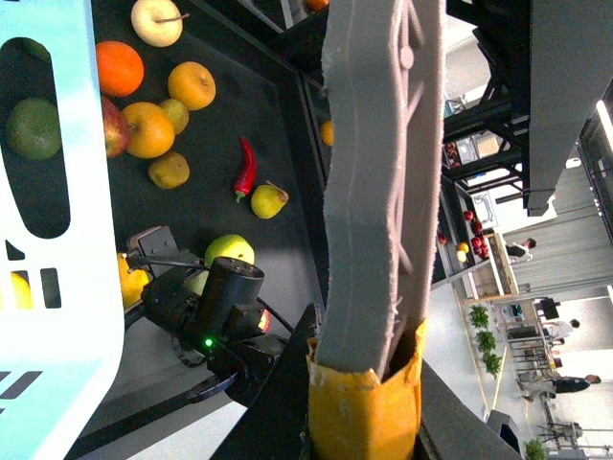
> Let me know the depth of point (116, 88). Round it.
about 0.54 meters
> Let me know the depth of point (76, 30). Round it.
about 0.22 meters
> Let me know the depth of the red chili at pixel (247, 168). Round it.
about 0.81 meters
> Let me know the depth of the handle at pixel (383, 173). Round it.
about 0.06 meters
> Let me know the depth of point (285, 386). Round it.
about 0.07 meters
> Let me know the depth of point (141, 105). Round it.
about 0.56 meters
